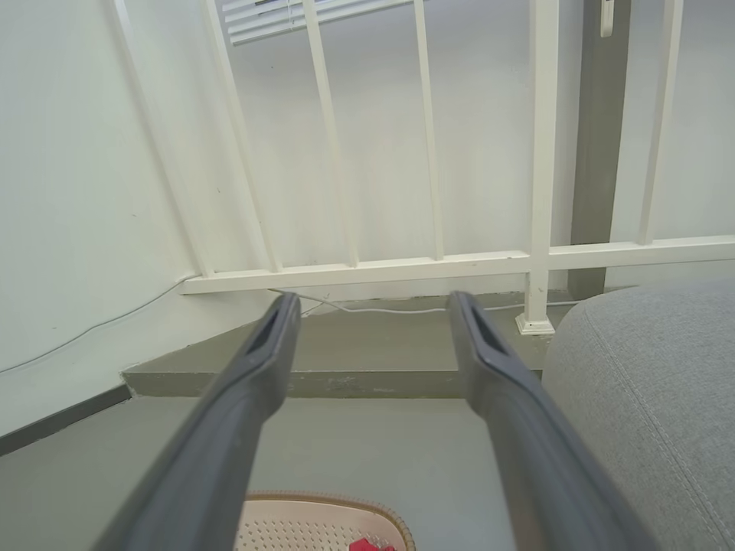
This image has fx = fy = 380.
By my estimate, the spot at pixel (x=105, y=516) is 25.0 inches from the camera.
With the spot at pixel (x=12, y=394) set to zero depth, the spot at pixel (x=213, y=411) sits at -29.3 inches.
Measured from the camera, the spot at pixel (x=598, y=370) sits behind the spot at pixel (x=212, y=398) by 12.3 inches.
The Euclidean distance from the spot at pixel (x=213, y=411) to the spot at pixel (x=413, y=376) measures 29.6 inches.
